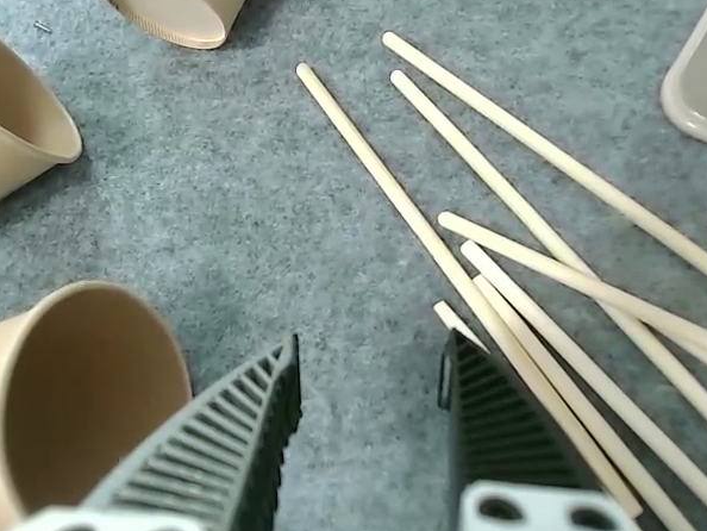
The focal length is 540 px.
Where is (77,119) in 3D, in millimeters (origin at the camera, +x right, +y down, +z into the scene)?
(-124, -66, 243)

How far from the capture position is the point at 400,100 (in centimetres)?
21.6

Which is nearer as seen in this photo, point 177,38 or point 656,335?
point 656,335

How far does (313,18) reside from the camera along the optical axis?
0.779 ft

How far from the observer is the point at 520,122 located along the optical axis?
20.3 centimetres

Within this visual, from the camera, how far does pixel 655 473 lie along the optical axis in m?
0.159

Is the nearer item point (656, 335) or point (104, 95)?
point (656, 335)

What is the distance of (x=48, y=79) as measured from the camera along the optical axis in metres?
0.254

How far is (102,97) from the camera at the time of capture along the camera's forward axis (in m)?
0.244

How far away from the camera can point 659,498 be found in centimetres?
15.4

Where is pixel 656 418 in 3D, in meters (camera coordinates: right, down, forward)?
(0.092, 0.046, 0.164)

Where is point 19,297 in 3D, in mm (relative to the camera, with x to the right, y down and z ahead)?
(-135, 13, 218)

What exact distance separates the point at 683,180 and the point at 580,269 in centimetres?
5.0

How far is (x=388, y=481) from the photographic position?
0.173 metres

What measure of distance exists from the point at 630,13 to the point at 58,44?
256mm

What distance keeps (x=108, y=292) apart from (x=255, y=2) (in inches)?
6.42

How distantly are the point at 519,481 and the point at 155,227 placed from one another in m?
0.177

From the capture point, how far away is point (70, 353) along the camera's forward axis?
16.9cm

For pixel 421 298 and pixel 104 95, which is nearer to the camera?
pixel 421 298

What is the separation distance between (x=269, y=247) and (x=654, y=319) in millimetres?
133

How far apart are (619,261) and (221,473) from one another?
149mm
